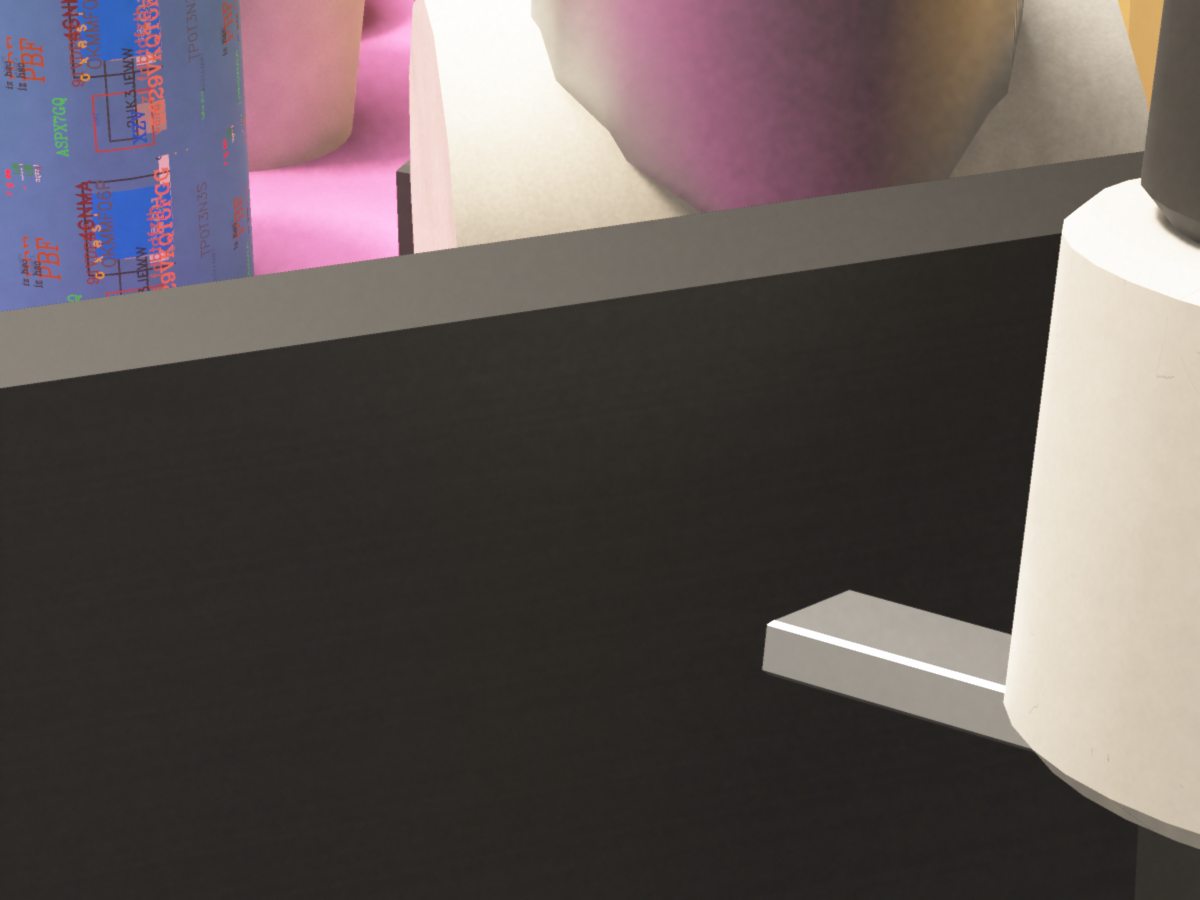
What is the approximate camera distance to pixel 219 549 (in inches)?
16.66

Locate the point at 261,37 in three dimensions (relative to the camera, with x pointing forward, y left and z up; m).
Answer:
(1.010, 0.091, 0.111)

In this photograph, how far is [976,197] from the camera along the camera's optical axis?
17.78 inches

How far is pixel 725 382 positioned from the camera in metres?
0.435

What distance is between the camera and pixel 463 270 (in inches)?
17.06

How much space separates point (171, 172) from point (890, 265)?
1.617 ft

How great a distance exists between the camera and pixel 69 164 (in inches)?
35.34

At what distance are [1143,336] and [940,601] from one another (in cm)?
12.7

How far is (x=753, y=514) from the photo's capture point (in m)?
0.444

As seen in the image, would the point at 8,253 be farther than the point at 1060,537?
Yes

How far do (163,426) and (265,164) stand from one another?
2.046ft

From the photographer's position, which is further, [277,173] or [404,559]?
[277,173]

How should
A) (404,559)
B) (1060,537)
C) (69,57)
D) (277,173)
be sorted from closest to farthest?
(1060,537), (404,559), (69,57), (277,173)

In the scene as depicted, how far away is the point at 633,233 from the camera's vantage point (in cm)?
44.3

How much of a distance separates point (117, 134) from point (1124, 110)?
1.139ft

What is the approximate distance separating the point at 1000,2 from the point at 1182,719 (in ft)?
0.924

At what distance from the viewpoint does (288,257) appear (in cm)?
97.9

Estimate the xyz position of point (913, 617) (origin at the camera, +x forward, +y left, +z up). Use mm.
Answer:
(399, -33, -18)

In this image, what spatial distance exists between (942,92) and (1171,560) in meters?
0.271

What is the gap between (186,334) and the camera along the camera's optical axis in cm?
41.8

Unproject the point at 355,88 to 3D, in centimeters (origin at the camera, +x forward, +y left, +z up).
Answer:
(105.2, 6.9, 10.2)

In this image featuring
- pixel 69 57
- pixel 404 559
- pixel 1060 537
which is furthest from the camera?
pixel 69 57

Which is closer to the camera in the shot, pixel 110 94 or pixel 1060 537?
pixel 1060 537
